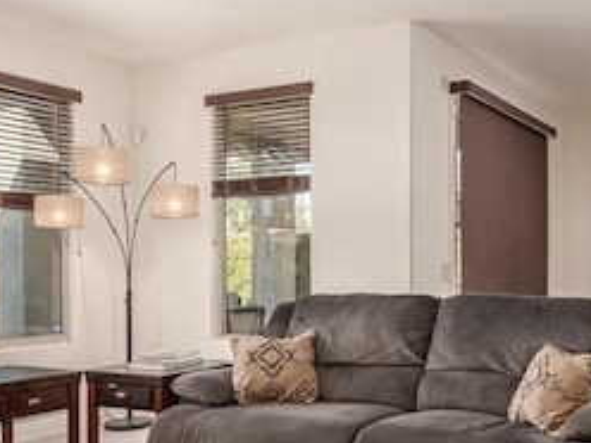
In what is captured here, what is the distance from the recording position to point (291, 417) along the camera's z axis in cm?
326

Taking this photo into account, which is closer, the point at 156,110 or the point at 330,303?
the point at 330,303

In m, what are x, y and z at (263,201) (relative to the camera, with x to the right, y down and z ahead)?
(-0.19, -0.14, 5.37)

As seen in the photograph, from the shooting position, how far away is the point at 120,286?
5.85 meters

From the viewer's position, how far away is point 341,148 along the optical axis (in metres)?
4.84

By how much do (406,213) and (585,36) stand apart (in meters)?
1.78

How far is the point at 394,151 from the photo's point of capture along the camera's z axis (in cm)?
458

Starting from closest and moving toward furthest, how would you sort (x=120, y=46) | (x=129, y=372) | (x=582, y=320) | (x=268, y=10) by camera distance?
1. (x=582, y=320)
2. (x=129, y=372)
3. (x=268, y=10)
4. (x=120, y=46)

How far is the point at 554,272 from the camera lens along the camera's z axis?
6.63 m

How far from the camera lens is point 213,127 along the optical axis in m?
5.60

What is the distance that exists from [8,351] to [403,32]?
333cm

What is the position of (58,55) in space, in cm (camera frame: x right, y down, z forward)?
(-157, -114, 562)

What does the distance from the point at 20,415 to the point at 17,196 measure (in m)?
1.86

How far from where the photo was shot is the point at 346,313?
3.85 metres

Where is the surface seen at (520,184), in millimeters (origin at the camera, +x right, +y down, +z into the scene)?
(1929, -327, 5832)

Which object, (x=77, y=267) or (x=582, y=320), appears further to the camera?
(x=77, y=267)

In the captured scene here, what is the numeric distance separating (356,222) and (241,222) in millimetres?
1079

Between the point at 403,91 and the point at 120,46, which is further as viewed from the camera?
the point at 120,46

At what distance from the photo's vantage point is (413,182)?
178 inches

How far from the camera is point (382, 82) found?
469 cm

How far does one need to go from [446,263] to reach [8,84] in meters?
3.12

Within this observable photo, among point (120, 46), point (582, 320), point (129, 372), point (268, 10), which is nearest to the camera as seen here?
point (582, 320)

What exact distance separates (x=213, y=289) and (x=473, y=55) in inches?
103
